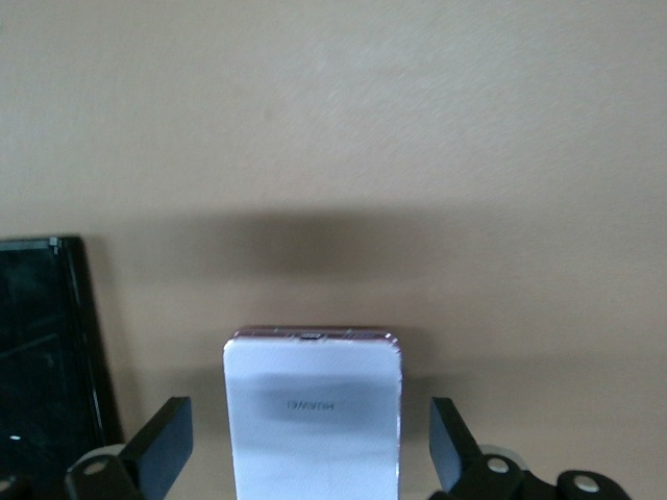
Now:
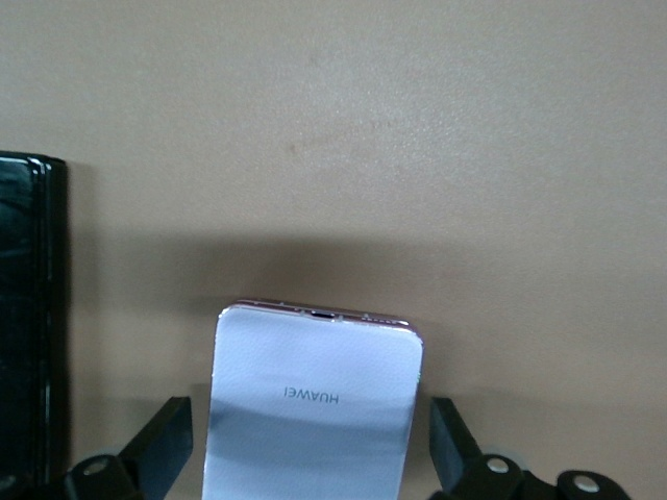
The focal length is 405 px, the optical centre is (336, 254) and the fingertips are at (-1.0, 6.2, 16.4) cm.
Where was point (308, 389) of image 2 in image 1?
[307, 401]
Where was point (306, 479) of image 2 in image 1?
[318, 473]
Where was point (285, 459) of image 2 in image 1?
[297, 459]
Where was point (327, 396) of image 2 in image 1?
[324, 404]
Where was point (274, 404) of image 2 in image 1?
[281, 416]
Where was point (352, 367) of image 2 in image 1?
[341, 378]
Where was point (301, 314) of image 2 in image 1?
[291, 339]
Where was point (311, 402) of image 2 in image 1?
[310, 411]
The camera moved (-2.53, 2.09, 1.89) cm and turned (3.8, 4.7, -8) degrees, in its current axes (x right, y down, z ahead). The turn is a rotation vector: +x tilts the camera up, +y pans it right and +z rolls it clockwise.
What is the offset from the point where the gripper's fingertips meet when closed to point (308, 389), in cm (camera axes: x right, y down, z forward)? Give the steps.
Same point in image 1: (307, 401)
Lens distortion: small
With the camera's turn undone = (307, 401) rotated by (-3.8, -4.7, 8) degrees = (249, 426)
Parallax in x = 249 - 308 = -59 px
Pixels from centre = 249 - 336 = -87 px
Depth = (focal length * move right - pixels from centre * move ahead) / parallax = (405 * (-2.53) - (-87) * 1.89) / (-59) = (-1024.65 - (-164.43)) / (-59) = -860.22 / (-59) = 14.6 cm
Right of the camera = (x - centre x) * depth / focal length = (308 - 336) * 14.6 / 405 = -1.0 cm
Down from the camera = (y - centre y) * depth / focal length = (389 - 254) * 14.6 / 405 = 4.9 cm
Offset = (right, down, depth) - fingertips = (-1.0, 4.9, 14.6) - (-1.0, 6.2, 16.4) = (0.0, -1.3, -1.8) cm
Between the fingers? maybe
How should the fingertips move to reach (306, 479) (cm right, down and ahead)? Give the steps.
Same point in image 1: (318, 473)
Lens distortion: small
With the camera's turn undone = (318, 473) rotated by (-3.8, -4.7, 8) degrees = (249, 504)
Parallax in x = 249 - 306 = -57 px
Pixels from centre = 249 - 336 = -87 px
Depth = (focal length * move right - pixels from centre * move ahead) / parallax = (405 * (-2.53) - (-87) * 1.89) / (-57) = (-1024.65 - (-164.43)) / (-57) = -860.22 / (-57) = 15.1 cm
Right of the camera = (x - centre x) * depth / focal length = (306 - 336) * 15.1 / 405 = -1.1 cm
Down from the camera = (y - centre y) * depth / focal length = (479 - 254) * 15.1 / 405 = 8.4 cm
Offset = (right, down, depth) - fingertips = (-1.1, 8.4, 15.1) - (-1.0, 6.2, 16.4) = (-0.1, 2.2, -1.3) cm
Between the fingers? no
